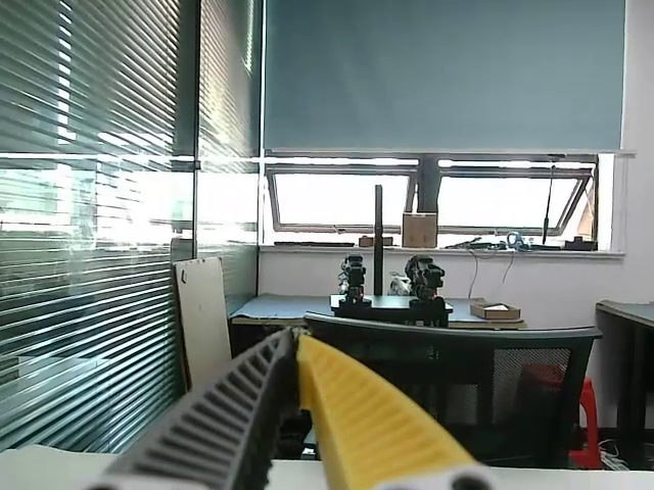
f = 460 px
Can you tell how far the surface at <180, 138> is from the camera (m)?
~1.25 m
depth from camera for the surface at <589, 238>
[m]
~2.20 m
How distant is the surface at <407, 79> from the surface at <536, 56> (m)?
~0.56 m
What's the camera's distance to the surface at <407, 79> (m)?
~2.07 m
what is distance between the surface at <529, 104> and the surface at <401, 30>
[m]
~0.65 m
What is the depth value of the surface at <401, 30> (m)?
~2.05 m
